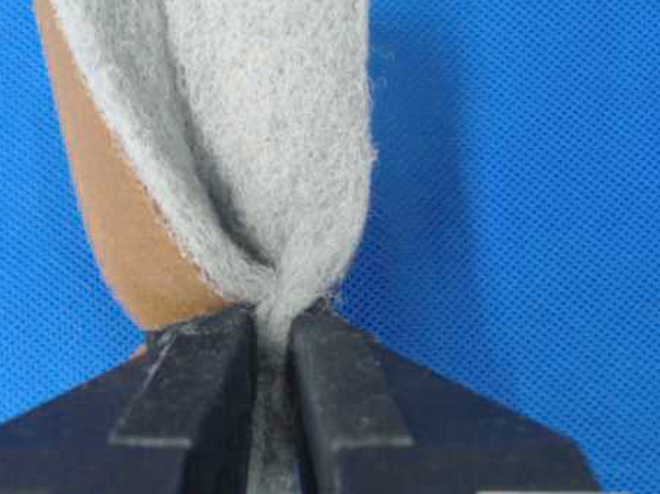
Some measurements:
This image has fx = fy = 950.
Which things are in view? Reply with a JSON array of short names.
["grey fuzzy cloth", "flat orange-brown item", "black gripper fingers", "blue textured surface"]

Depth-wise, which is further back, the spot near (x=250, y=131) or the spot at (x=208, y=342)? Tell me briefly.
Probably the spot near (x=250, y=131).

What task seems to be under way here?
The gripper seems to be pinching a piece of fuzzy grey fabric to pick it up or move it.

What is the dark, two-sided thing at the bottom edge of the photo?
The gripper's jaws

